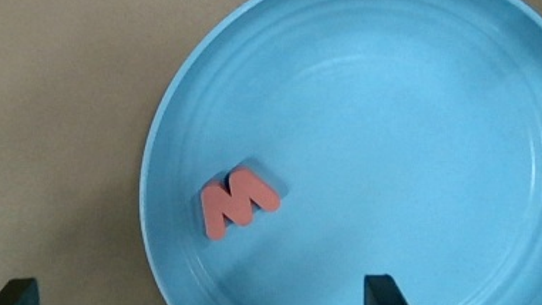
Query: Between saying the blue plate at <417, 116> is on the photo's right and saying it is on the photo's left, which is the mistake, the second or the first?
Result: The second.
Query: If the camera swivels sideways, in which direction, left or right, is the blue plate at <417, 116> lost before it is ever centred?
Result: Left.
